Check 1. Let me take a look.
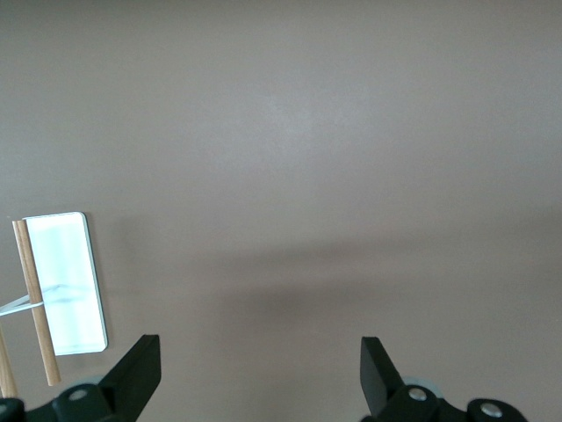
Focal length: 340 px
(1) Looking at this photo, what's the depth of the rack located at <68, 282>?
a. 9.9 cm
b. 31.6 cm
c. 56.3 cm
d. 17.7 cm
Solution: c.
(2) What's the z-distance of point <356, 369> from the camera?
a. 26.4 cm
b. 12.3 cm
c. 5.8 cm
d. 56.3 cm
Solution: d.
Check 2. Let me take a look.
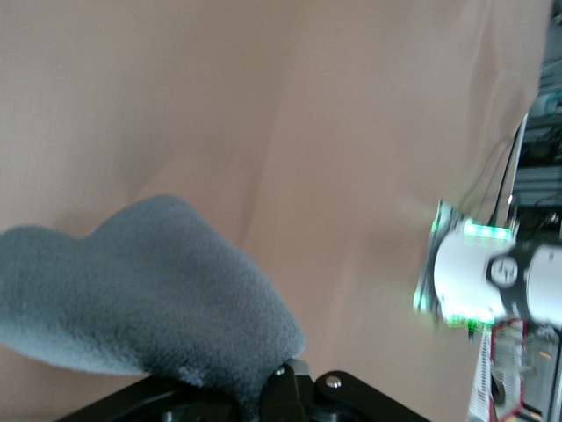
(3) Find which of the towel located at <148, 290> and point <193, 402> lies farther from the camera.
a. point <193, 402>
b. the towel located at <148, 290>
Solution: b.
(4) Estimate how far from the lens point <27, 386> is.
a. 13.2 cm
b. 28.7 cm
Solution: b.
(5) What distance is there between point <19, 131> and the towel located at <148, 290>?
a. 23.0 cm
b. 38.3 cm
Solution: a.
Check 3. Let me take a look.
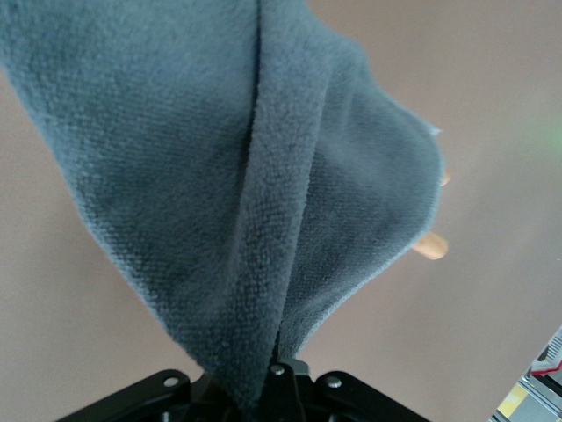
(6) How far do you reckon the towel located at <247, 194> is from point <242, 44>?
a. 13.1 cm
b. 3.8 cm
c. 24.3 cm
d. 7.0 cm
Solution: d.
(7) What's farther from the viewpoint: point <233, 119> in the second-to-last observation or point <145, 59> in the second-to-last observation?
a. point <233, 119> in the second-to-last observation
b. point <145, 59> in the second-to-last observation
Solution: a.
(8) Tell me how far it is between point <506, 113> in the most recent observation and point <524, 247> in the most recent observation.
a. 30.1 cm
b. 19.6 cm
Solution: b.
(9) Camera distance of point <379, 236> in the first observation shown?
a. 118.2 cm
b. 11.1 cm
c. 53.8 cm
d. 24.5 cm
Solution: c.
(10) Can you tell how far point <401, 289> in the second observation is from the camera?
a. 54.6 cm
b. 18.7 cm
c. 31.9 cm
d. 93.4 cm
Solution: a.
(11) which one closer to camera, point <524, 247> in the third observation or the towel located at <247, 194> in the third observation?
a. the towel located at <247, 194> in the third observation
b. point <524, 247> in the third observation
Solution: a.
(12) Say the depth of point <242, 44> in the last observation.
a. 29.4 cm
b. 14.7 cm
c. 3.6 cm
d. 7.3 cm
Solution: b.
